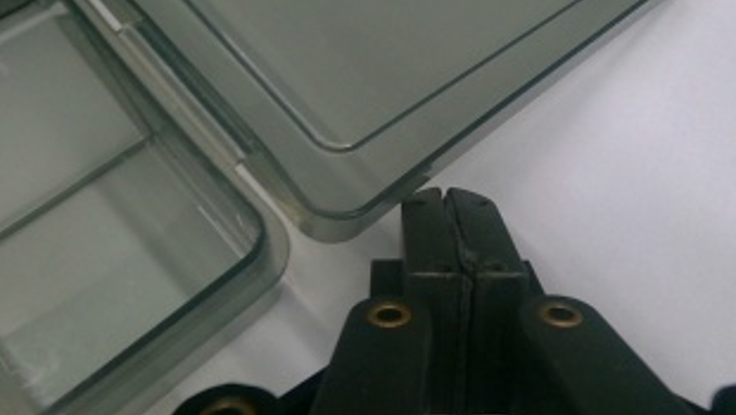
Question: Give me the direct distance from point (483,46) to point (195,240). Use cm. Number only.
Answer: 8.3

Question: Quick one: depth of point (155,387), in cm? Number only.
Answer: 8.7

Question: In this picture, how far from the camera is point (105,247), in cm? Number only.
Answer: 10.8

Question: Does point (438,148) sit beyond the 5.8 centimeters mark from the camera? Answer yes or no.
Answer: yes

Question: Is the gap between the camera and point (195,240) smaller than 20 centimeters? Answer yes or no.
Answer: yes

